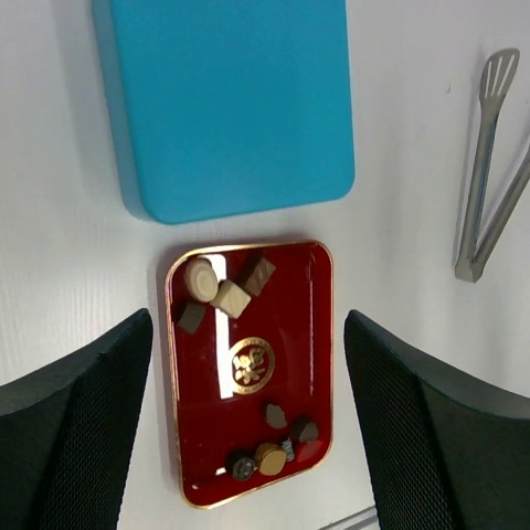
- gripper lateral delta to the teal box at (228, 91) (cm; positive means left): 1.5
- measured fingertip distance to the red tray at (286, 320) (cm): 28.3
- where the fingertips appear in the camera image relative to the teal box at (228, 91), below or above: below
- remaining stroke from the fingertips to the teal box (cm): 20.6
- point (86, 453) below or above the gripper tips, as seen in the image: below
